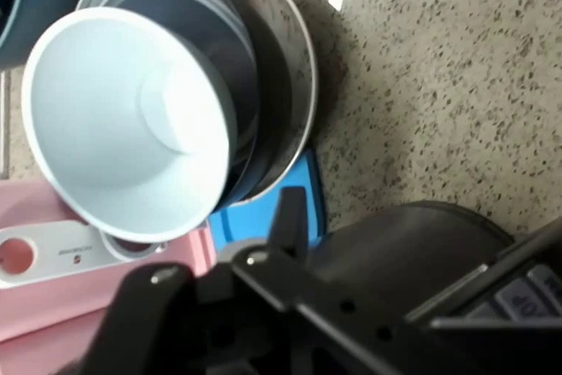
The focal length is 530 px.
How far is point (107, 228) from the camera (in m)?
0.35
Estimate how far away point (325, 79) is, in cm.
38.3
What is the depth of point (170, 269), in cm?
10.8
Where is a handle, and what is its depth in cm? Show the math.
Pixel: (72, 248)
Edges: (59, 221), (70, 274)
Apparent span = √((70 − 59)² + (274 − 221)²) = 54 px
Physical span ≈ 3.5 cm
Depth = focal length × physical span ÷ apparent span = 530 × 3.5 ÷ 54 = 34.4 cm
